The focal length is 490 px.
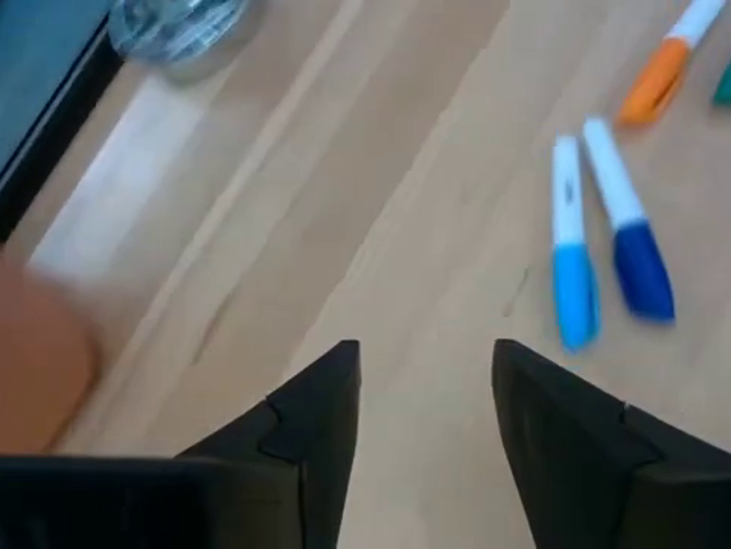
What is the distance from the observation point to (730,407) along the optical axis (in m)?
0.17

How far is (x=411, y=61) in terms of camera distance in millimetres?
254

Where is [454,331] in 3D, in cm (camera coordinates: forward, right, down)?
(20.6, 3.7, 2.4)

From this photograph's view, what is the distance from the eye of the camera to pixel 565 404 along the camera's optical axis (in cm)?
7.2

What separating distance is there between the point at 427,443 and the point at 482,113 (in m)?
0.15

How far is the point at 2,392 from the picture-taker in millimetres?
245

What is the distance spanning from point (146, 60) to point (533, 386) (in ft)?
1.07

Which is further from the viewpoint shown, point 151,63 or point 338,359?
point 151,63

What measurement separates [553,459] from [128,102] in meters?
0.34

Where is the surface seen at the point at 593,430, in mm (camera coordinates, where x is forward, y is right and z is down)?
(65, 30, 21)

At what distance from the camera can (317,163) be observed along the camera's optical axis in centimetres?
25.5

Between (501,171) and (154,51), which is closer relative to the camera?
(501,171)

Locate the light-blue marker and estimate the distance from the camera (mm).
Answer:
(570,243), 192 mm

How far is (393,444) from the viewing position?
20.1 cm

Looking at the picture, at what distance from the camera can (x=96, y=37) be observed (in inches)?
13.61

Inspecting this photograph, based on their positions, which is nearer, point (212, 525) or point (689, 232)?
point (212, 525)

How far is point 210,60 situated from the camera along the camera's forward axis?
305mm

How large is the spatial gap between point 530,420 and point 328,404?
0.106 feet
